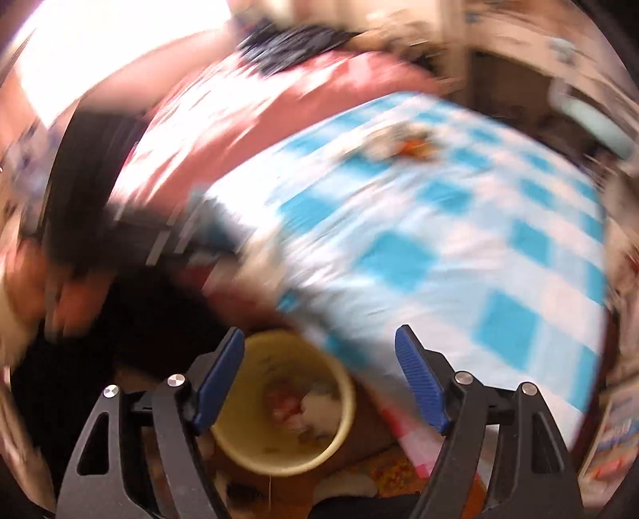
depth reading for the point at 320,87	15.9in
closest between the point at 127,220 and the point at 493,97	the point at 127,220
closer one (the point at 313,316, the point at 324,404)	the point at 313,316
